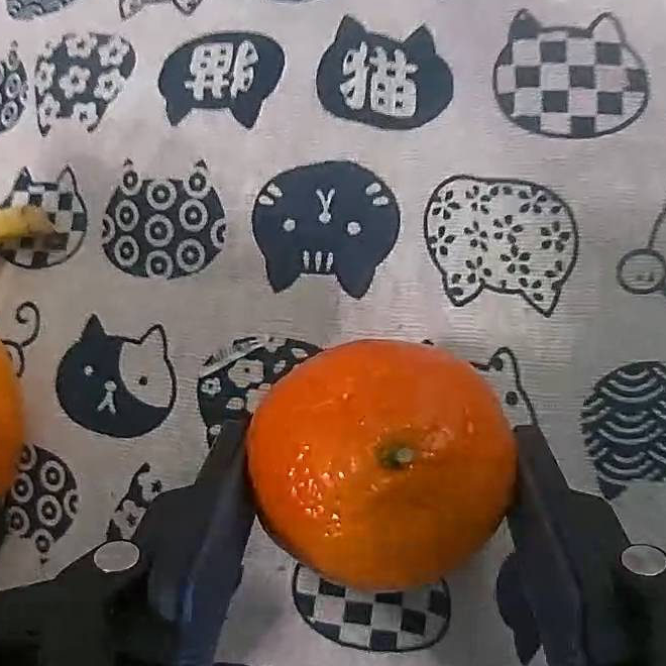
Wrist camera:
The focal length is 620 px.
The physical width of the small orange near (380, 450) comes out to 45 millimetres.
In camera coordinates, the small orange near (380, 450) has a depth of 91 millimetres.
